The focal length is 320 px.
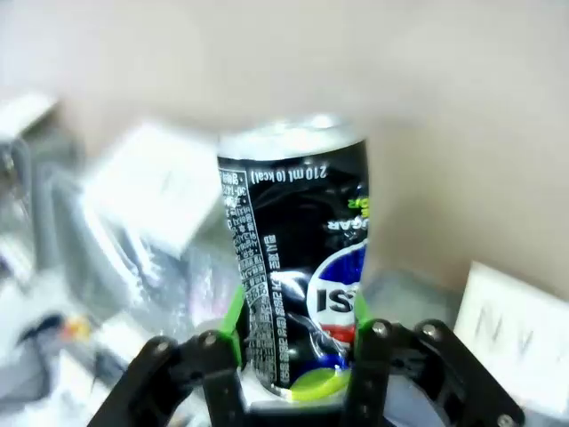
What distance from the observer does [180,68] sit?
0.302 m

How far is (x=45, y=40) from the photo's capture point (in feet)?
1.249

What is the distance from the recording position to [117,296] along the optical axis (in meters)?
0.434

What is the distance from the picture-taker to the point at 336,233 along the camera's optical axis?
98 millimetres

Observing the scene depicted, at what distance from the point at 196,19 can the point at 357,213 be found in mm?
291

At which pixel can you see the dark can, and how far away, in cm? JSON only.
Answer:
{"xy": [299, 267], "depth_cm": 10.1}

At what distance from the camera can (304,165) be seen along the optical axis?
89mm

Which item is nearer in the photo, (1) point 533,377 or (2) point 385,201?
(1) point 533,377

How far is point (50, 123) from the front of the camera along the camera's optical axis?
1.326ft

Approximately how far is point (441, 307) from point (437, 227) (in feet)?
0.238

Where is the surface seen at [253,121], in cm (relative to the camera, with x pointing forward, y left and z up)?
(29.0, 2.9, 9.1)

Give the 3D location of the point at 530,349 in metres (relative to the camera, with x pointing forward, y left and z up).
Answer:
(0.182, -0.188, -0.099)

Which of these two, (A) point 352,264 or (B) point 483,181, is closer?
(A) point 352,264

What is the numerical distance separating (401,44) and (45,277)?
1.748 feet

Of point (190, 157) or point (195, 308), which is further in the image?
point (195, 308)

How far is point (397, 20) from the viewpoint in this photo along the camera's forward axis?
21.4cm

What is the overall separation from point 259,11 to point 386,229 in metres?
0.228

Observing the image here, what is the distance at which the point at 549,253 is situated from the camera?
216 mm
